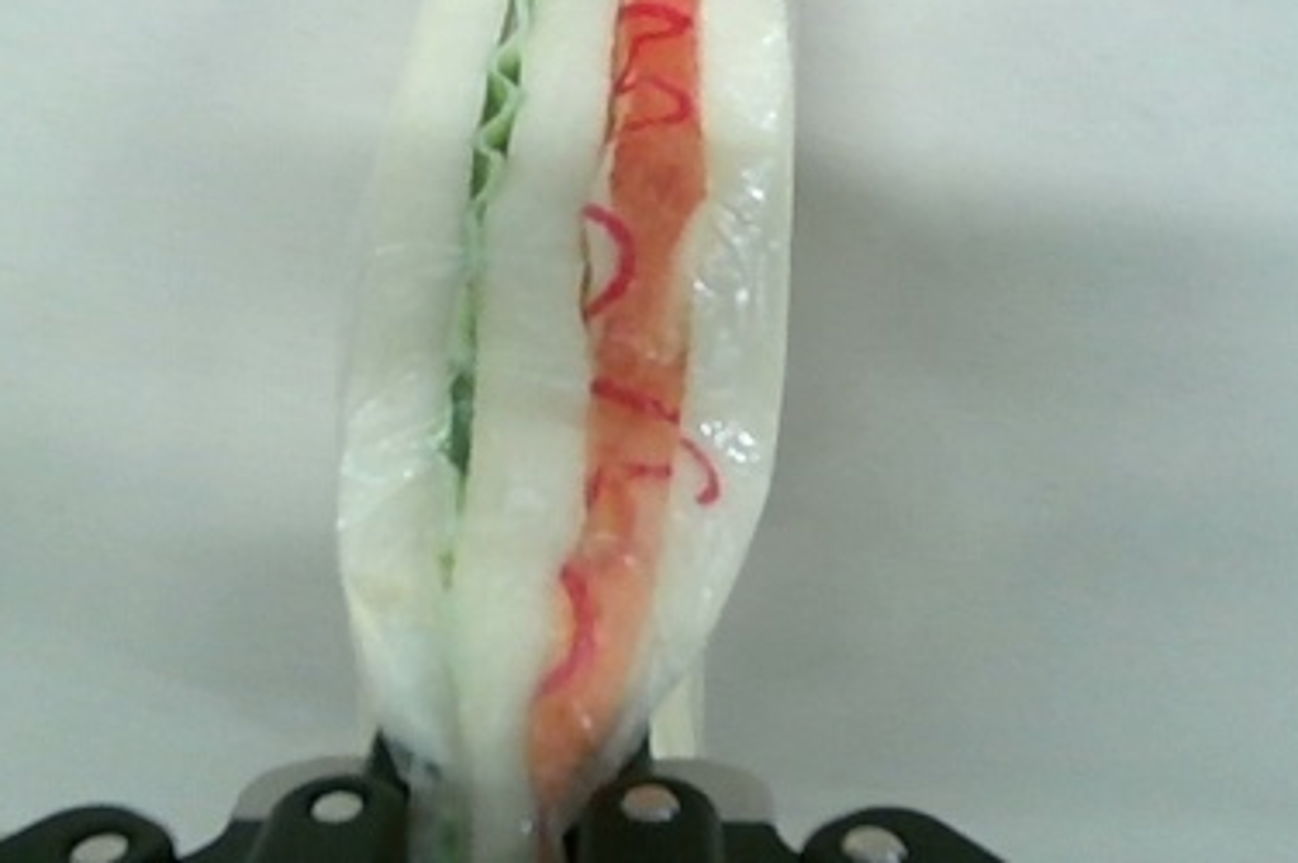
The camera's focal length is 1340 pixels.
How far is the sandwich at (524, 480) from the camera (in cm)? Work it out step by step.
Physical size ≈ 4.1 cm
Endpoints: (339, 465), (762, 500)
Apparent size = √((762 - 339)² + (500 - 465)²) = 424 px
Distance from the camera = focal length × physical size / apparent size = 1340 × 4.1 / 424 = 13.0 cm
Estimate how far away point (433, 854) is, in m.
0.122
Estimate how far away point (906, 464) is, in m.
0.248
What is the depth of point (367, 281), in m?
0.134
